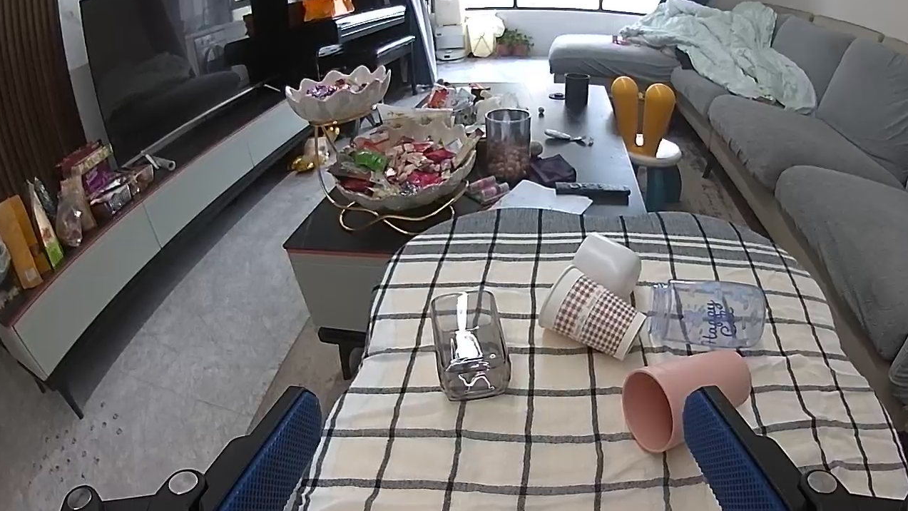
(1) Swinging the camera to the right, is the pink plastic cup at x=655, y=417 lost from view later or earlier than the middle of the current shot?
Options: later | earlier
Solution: later
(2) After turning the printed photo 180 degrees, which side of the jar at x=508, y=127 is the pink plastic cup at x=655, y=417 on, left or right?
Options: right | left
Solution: left
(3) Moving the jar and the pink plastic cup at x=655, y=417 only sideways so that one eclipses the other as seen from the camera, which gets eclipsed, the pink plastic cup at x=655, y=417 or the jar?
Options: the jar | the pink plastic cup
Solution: the jar
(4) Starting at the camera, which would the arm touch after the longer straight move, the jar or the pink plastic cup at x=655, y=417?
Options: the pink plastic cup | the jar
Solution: the jar
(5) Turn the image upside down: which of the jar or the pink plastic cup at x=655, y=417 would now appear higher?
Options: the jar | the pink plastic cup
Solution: the pink plastic cup
